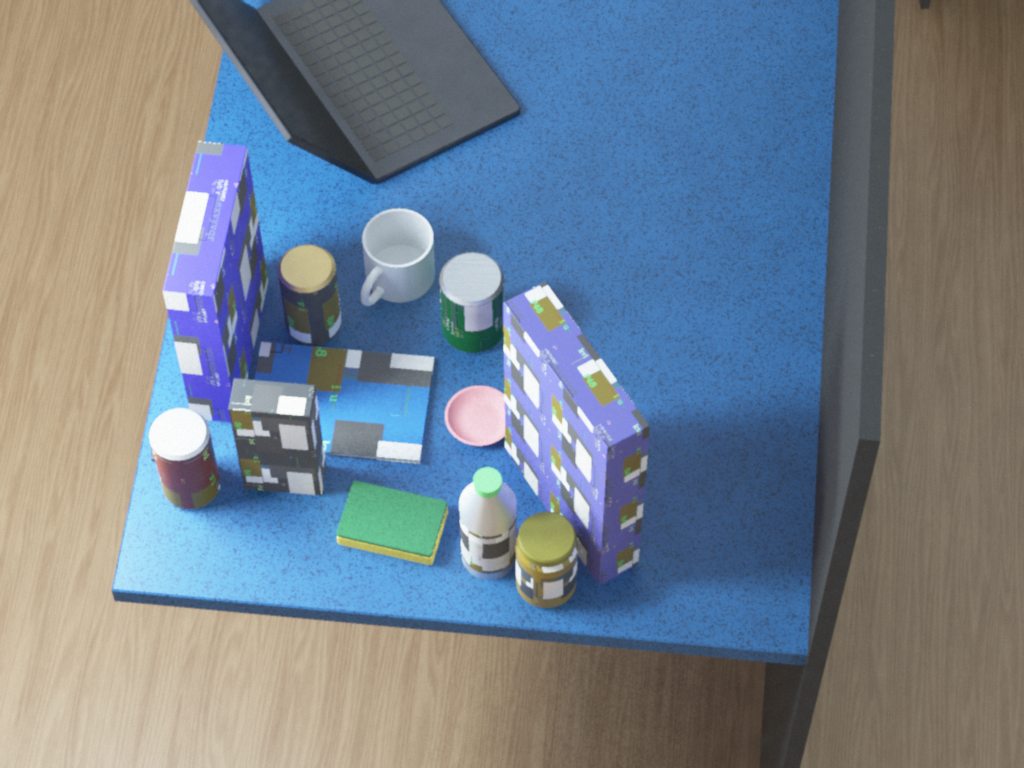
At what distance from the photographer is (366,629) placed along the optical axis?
3.62 metres

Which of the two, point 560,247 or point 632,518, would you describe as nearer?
point 632,518

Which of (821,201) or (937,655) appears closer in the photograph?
(821,201)

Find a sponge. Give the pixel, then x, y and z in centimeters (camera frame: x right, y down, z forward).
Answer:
[392, 522], at (-13.3, 15.5, 280.8)

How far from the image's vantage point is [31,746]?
3534 millimetres

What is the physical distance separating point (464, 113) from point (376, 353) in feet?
1.18

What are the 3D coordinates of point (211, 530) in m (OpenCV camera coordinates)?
(-0.338, 0.165, 2.832)

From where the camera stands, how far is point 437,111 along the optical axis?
10.226ft

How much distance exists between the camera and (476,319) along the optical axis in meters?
2.88

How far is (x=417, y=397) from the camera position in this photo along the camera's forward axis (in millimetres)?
2910

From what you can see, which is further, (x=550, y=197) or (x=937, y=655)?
(x=937, y=655)

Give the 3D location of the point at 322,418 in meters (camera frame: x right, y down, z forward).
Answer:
(-0.218, 0.040, 2.896)

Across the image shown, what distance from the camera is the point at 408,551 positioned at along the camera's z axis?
2790mm

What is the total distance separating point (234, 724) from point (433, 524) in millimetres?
866

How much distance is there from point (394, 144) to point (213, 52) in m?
1.16

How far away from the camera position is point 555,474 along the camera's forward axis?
2744 millimetres

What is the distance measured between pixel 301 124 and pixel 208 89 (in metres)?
1.20

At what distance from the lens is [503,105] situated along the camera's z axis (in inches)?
122.93

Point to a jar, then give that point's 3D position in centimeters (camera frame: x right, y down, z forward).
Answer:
(546, 559), at (3.7, 18.7, 268.5)
